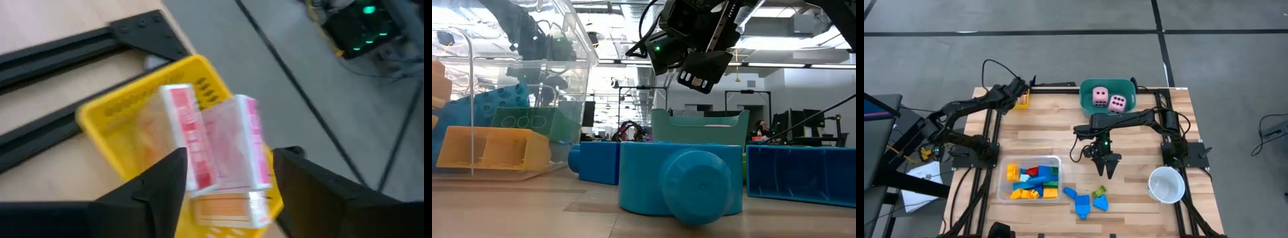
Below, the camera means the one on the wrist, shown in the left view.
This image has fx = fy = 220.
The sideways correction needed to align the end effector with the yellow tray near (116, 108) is 0.09 m left.
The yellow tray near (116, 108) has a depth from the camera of 0.17 m.
